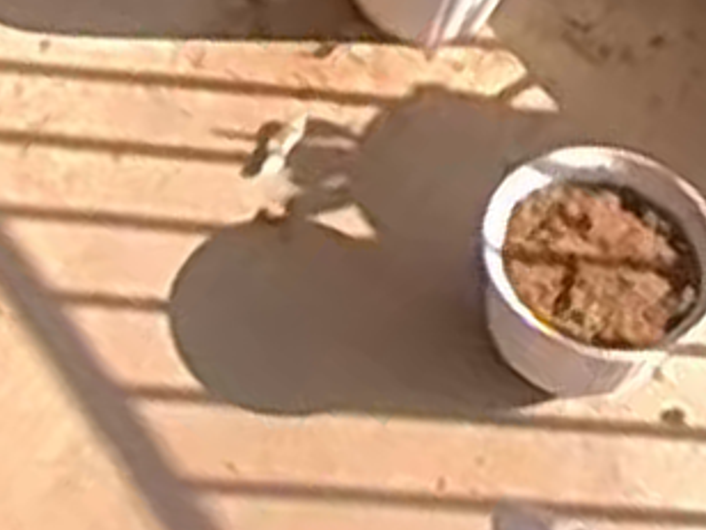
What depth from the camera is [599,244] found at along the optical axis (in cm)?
180.0

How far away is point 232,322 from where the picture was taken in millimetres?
1921

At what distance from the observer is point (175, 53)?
2104 mm

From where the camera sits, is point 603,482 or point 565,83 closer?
point 603,482

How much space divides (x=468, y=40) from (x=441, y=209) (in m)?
0.241

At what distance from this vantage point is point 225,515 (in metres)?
1.809

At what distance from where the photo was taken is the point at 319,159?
2026 mm

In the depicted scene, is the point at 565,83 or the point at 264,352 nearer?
the point at 264,352

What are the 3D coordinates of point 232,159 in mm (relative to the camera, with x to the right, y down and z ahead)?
(-136, -119, 2027)

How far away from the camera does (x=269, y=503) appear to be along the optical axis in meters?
1.815

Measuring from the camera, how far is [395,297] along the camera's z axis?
196.0 centimetres

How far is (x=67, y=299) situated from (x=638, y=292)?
0.608 metres

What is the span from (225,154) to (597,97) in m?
0.448

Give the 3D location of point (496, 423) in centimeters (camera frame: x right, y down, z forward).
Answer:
(15.1, 16.7, 188.9)

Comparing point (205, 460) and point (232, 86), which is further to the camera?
point (232, 86)

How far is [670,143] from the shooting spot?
6.920 ft

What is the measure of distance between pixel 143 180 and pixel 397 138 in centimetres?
29.2

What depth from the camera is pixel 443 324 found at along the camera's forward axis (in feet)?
6.397

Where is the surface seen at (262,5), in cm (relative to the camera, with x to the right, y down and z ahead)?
(-10.9, -31.3, 216.5)

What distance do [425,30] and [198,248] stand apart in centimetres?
41.7

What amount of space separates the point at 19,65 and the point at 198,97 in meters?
0.215
